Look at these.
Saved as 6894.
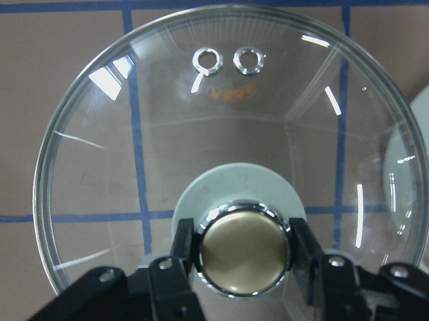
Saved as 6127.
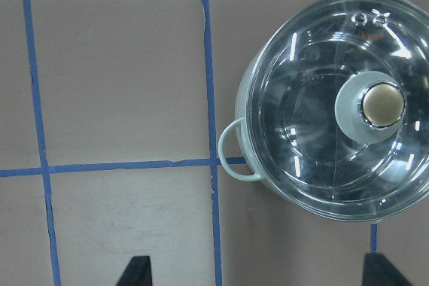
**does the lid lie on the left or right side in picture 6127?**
right

